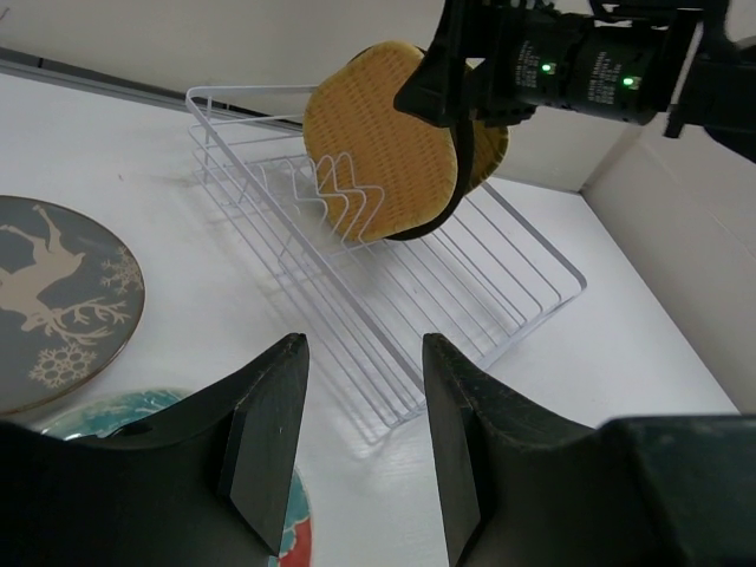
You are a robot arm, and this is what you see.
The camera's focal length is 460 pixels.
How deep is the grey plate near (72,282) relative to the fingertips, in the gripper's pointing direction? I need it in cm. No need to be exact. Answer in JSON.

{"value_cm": 17}

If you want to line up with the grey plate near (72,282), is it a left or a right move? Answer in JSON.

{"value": "left"}

